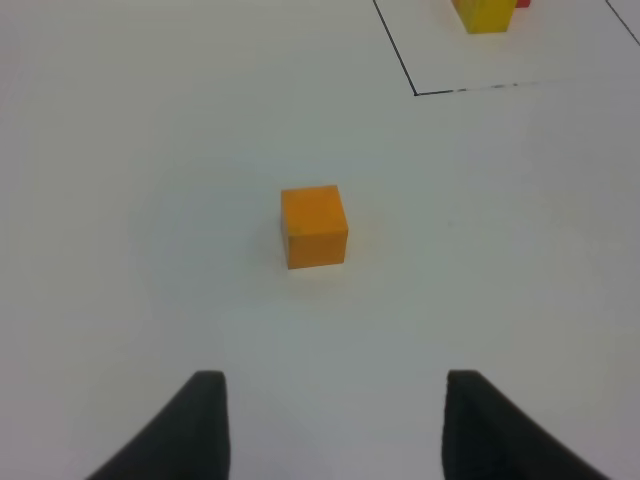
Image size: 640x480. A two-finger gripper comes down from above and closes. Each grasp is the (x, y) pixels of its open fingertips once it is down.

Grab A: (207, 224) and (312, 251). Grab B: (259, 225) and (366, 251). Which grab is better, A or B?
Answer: B

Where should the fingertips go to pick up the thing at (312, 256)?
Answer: [[269, 239], [356, 230]]

